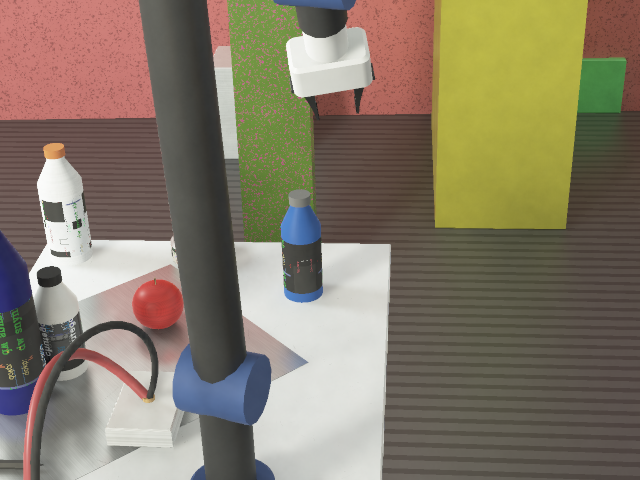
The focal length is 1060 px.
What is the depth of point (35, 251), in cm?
312.0
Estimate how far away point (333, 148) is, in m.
3.690
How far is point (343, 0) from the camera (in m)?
1.084
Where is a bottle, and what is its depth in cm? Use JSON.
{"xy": [63, 209], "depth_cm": 158.5}
